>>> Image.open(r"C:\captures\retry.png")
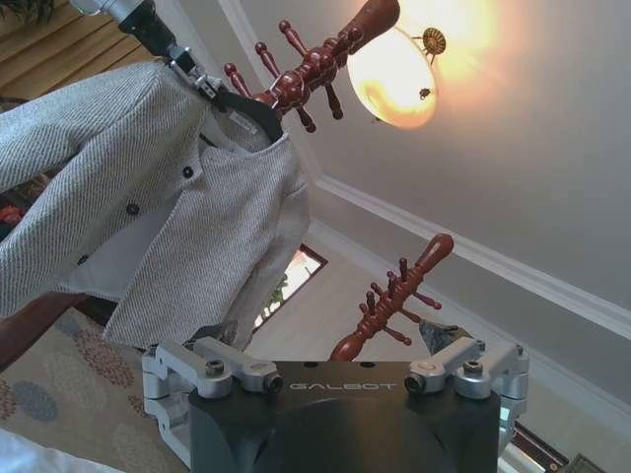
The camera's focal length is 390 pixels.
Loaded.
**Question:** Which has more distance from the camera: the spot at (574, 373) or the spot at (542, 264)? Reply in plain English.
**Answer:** Probably the spot at (574, 373).

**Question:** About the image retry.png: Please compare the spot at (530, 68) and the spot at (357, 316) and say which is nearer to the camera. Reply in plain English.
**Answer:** The spot at (530, 68) is closest.

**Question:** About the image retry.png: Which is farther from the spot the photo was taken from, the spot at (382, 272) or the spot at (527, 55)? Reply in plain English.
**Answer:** My answer is the spot at (382, 272).

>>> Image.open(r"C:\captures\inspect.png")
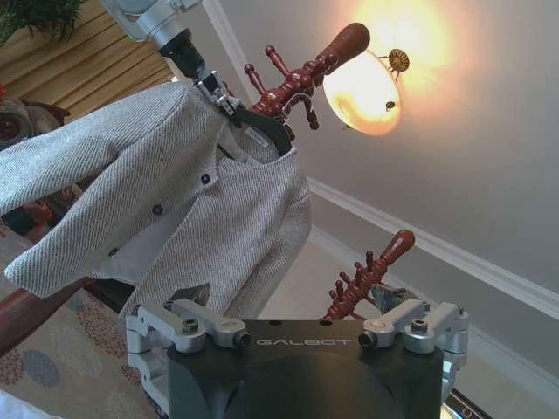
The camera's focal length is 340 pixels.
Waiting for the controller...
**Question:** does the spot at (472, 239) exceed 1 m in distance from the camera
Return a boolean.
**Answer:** true

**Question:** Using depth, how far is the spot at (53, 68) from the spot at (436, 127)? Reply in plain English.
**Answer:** About 4.27 m.

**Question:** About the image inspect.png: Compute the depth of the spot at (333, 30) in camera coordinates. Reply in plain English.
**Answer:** It's 2.32 m away.

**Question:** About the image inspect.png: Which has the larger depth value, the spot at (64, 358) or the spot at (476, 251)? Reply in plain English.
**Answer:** The spot at (476, 251) sits farther back.

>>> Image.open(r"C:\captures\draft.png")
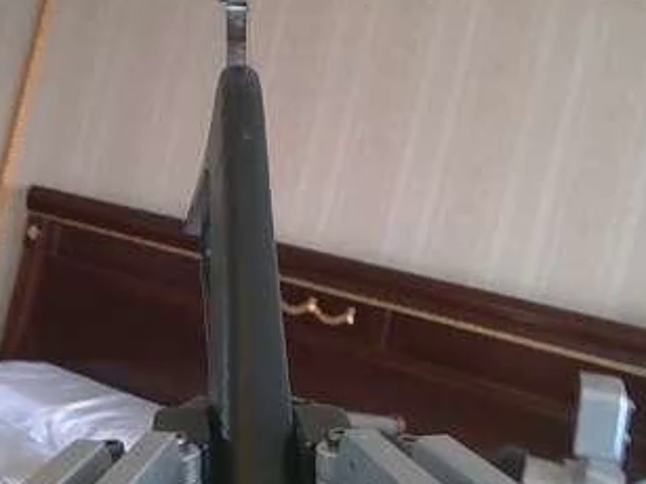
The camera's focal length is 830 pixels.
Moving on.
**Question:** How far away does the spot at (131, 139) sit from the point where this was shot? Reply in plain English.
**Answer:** Looks like 2.51 m.

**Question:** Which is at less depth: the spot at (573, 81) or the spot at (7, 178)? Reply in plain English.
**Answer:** That's the spot at (573, 81).

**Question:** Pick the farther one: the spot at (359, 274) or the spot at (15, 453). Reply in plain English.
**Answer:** The spot at (359, 274) is farther.

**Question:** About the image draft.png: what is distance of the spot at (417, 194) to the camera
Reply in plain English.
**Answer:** It's 2.14 m away.

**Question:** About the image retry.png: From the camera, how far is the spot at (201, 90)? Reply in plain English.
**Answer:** The camera is 0.64 m from the spot at (201, 90).

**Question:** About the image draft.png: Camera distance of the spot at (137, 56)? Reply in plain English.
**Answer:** Its depth is about 2.54 m.

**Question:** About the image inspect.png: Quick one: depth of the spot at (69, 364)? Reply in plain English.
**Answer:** 2.07 m or so.

